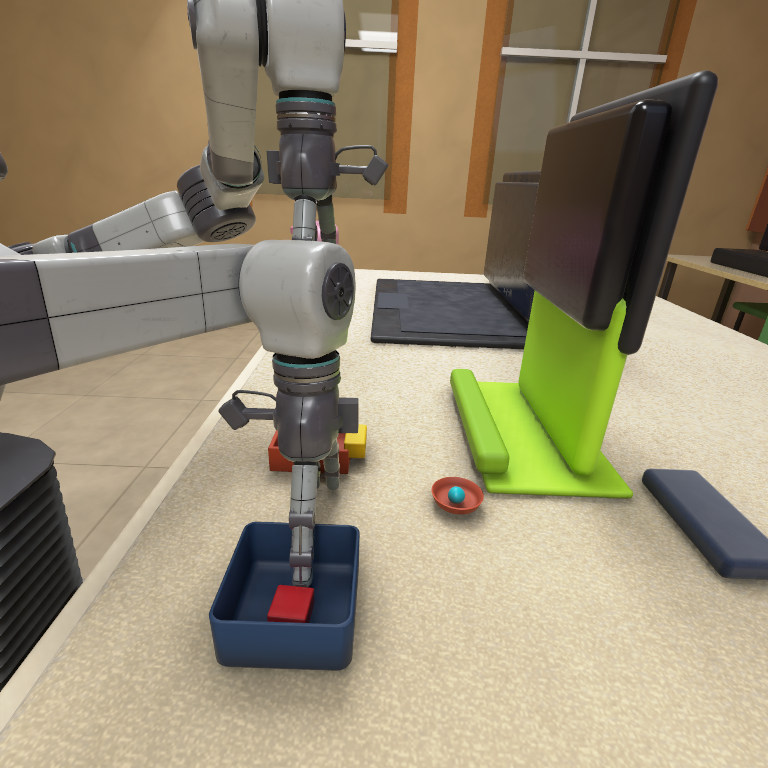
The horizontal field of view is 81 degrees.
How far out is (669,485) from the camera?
53.9cm

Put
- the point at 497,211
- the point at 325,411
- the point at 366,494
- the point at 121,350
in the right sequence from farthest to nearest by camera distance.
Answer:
the point at 497,211
the point at 366,494
the point at 325,411
the point at 121,350

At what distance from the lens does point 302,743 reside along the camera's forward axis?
300mm

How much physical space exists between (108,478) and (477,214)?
299.2cm

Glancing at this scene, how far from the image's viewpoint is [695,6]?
2934 millimetres

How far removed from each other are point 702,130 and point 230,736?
604 millimetres

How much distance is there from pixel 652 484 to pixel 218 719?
0.517 m

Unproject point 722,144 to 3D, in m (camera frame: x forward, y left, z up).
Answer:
(3.260, -2.446, 1.731)

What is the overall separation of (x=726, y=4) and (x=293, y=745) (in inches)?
173.58

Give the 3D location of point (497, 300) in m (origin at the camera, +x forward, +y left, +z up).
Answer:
(1.369, -0.344, 0.253)

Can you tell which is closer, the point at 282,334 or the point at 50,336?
the point at 50,336

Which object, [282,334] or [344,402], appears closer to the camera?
[282,334]

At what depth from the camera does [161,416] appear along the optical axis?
7.169ft

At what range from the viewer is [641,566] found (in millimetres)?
454

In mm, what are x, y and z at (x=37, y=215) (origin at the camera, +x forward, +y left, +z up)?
(3497, 2686, 1306)

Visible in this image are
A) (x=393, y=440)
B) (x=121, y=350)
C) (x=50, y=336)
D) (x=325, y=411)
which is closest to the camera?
(x=50, y=336)

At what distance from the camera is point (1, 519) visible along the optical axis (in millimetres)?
635

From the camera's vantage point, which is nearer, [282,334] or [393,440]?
[282,334]

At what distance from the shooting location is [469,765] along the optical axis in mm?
293

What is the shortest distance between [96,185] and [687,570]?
420.5 cm

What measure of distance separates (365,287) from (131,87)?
2900mm

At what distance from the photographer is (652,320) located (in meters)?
1.318

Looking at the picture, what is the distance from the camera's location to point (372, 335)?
102.9cm
